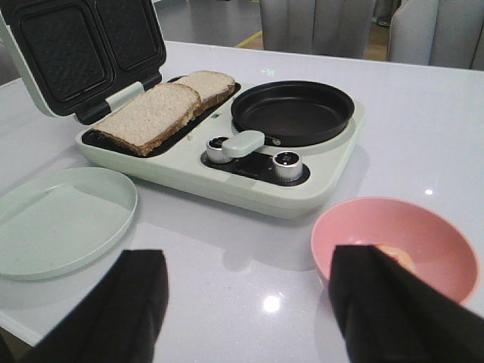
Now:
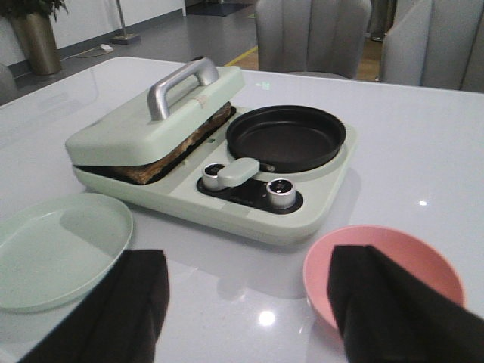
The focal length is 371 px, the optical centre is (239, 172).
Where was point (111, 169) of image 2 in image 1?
[111, 141]
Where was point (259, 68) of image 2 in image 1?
[265, 49]
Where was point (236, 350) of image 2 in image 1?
[241, 319]
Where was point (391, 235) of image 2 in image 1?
[400, 207]
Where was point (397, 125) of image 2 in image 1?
[405, 103]
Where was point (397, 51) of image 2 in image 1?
[405, 32]
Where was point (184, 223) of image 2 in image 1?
[189, 197]
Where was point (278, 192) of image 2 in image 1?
[284, 164]
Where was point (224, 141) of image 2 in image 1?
[228, 116]
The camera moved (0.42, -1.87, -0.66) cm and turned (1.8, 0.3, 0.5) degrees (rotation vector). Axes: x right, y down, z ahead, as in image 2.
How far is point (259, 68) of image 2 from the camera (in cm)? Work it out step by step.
Same point in image 1: (265, 49)
Lens distortion: small
Without the rotation = (265, 49) rotated by (-1.8, -0.3, -0.5) degrees = (262, 62)
Disparity in y = 62 - 68 = -6 px, too small to triangulate
Depth by eye ≈ 176.8 cm
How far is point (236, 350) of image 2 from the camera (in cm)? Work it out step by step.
Same point in image 1: (241, 319)
Lens distortion: small
Without the rotation = (241, 319) rotated by (-1.8, -0.3, -0.5) degrees = (240, 333)
Disparity in y = 333 - 350 = -17 px
Pixels from centre = 333 - 172 = 161 px
Depth = (focal length * move down - pixels from centre * move ahead) / disparity = (371 * (-1.87) - 161 * (-0.66)) / (-17) = (-693.77 - (-106.26)) / (-17) = -587.51 / (-17) = 34.6 cm
